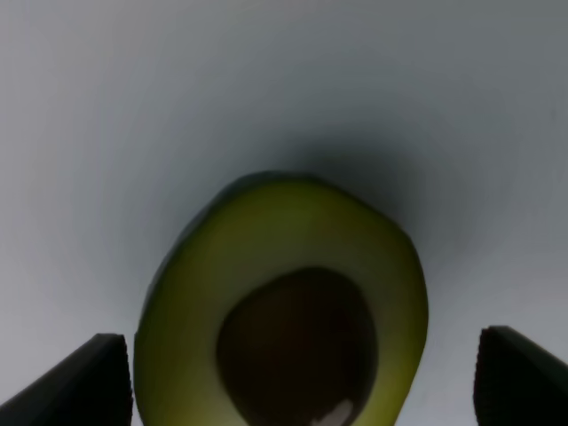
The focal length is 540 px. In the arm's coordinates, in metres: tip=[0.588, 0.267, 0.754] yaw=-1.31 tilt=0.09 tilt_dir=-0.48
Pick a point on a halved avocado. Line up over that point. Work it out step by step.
Halved avocado: at (284, 311)
Where the gripper would land: (303, 347)
Offset right in the picture ≈ -0.005 m
Offset up in the picture ≈ 0.018 m
Picture right, in the arm's axes = (cos(yaw), sin(yaw)) = (cos(-1.31), sin(-1.31)) = (0.258, -0.966)
Picture up, in the arm's axes = (-sin(yaw), cos(yaw)) = (0.966, 0.258)
Move = offset right × picture right + offset up × picture up = -0.005 × (0.258, -0.966) + 0.018 × (0.966, 0.258) = (0.016, 0.009) m
Target = tip + move = (0.588, 0.267) + (0.016, 0.009) = (0.604, 0.276) m
Length of the move = √(0.016² + 0.009²) = 0.018 m
Lined up already (within 0.02 m)? 0.018 < 0.02, so yes
